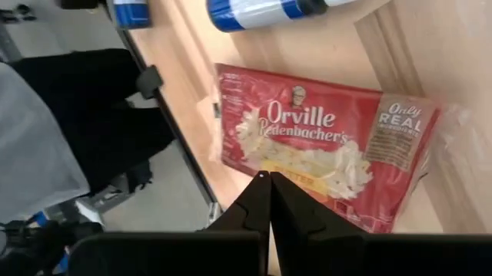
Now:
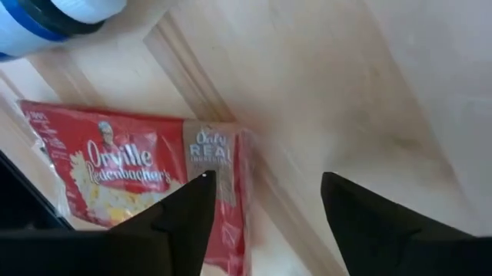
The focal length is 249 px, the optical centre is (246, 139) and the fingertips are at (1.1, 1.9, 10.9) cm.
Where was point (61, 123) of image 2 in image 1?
[252, 84]
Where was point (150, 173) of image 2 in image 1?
[325, 133]
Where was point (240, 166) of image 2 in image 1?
[429, 137]
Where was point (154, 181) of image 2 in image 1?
[326, 140]
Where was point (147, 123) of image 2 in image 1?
[345, 91]
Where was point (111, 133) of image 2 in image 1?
[303, 96]
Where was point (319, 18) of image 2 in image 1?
out of view
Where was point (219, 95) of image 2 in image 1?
[416, 74]
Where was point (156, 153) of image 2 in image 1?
[341, 117]
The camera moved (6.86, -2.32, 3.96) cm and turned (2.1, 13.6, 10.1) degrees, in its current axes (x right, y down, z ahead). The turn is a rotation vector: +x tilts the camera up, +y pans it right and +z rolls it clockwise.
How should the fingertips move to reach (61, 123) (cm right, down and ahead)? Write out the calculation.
Same point in image 1: (252, 84)
Lens distortion: small
Corrected for the turn = (252, 84) rotated by (-2.1, -13.6, -10.1) degrees = (183, 97)
Parallax in x = 183 - 61 = 122 px
Pixels from centre = 183 - 246 = -63 px
Depth = (focal length · move right - pixels from centre · move ahead) / parallax = (249 · 6.86 - (-63) · 3.96) / 122 = (1708.14 - (-249.48)) / 122 = 1957.62 / 122 = 16.0 cm
Right of the camera ≈ -12.1 cm
Down from the camera ≈ -1.0 cm
From the fingertips = (right, down, depth) - fingertips = (-12.1, -1.0, 16.0) - (1.1, 1.9, 10.9) = (-13.2, -2.9, 5.1) cm
Is that point where the fingertips would close? no
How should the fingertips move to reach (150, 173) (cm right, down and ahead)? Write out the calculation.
Same point in image 1: (325, 133)
Lens distortion: small
Corrected for the turn = (325, 133) rotated by (-2.1, -13.6, -10.1) degrees = (262, 134)
Parallax in x = 262 - 150 = 112 px
Pixels from centre = 262 - 246 = 16 px
Depth = (focal length · move right - pixels from centre · move ahead) / parallax = (249 · 6.86 - 16 · 3.96) / 112 = (1708.14 - 63.36) / 112 = 1644.78 / 112 = 14.7 cm
Right of the camera = (x - centre x) · depth / focal length = (150 - 246) · 14.7 / 249 = -5.7 cm
Down from the camera = (y - centre y) · depth / focal length = (173 - 139) · 14.7 / 249 = 2.0 cm
From the fingertips = (right, down, depth) - fingertips = (-5.7, 2.0, 14.7) - (1.1, 1.9, 10.9) = (-6.8, 0.1, 3.8) cm
Is that point where the fingertips would close? no
